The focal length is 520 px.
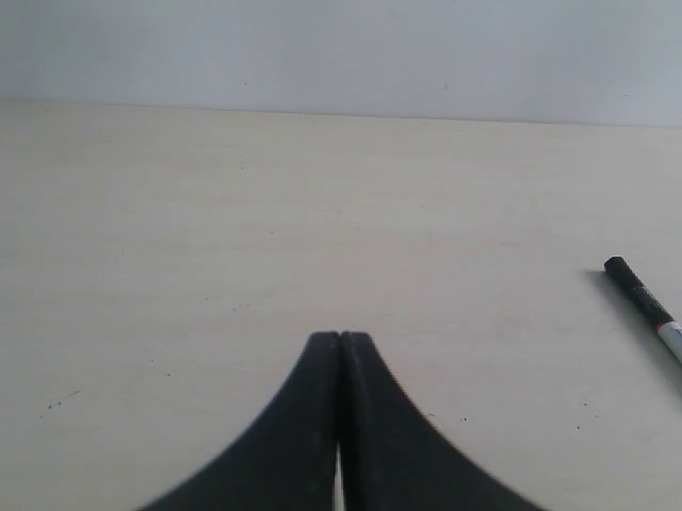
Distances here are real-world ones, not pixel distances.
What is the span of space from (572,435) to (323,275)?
7.62 inches

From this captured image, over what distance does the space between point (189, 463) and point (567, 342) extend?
25.4 cm

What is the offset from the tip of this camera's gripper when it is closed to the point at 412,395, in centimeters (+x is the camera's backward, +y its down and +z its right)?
(-19.5, 6.6, 4.3)

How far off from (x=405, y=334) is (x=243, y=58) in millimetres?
400

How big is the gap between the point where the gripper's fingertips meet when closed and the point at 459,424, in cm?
20.9

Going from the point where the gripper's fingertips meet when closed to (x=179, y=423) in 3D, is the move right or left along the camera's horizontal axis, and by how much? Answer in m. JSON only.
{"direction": "left", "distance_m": 0.088}

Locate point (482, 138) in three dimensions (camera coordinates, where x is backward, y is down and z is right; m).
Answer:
(-0.628, -0.111, 0.171)

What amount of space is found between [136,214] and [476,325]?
0.946 feet

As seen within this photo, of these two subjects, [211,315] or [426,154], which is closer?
[211,315]

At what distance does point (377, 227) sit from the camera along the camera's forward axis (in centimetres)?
45.8

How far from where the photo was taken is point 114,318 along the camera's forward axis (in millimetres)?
344

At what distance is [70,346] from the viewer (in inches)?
12.73

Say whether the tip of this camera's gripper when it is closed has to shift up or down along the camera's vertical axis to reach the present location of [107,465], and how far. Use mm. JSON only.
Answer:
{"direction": "down", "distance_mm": 85}

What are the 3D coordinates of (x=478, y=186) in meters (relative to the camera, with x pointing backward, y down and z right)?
(-0.532, -0.046, 0.142)

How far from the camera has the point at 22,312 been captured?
0.342 m

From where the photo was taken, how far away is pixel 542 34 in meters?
0.629

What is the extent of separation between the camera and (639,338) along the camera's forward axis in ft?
1.217

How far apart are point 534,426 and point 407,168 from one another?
1.010 feet

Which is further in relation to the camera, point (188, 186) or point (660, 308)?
point (188, 186)

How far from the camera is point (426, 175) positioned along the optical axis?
21.35 inches

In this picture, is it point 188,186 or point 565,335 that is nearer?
point 565,335

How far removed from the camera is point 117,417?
11.27 inches

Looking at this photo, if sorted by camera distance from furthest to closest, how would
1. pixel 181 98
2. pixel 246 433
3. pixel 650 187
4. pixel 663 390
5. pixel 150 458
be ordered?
1. pixel 181 98
2. pixel 650 187
3. pixel 663 390
4. pixel 150 458
5. pixel 246 433

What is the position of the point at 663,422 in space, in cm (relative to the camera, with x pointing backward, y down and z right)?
(-31.4, 11.3, 19.2)

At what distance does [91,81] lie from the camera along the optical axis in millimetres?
605

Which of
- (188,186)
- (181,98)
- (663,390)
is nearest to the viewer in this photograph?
(663,390)

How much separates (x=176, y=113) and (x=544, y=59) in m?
0.448
